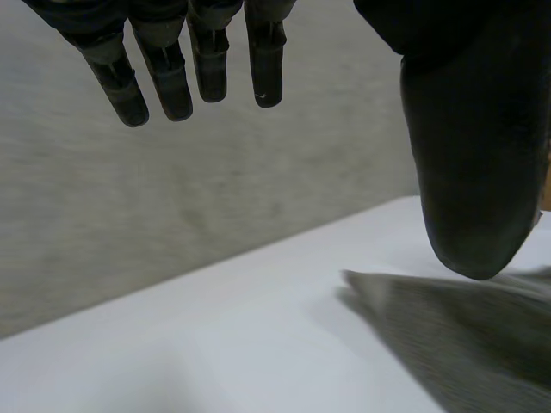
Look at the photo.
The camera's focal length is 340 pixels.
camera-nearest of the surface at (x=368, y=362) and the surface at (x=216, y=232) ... The surface at (x=368, y=362).
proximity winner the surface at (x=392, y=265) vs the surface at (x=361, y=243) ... The surface at (x=392, y=265).
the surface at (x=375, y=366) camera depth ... 33.9 centimetres.
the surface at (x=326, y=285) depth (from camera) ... 52.1 centimetres.
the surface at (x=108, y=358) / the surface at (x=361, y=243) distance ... 46.9 centimetres.
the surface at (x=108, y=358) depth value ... 43.0 centimetres.
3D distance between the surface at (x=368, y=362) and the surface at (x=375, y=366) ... 0.9 centimetres.
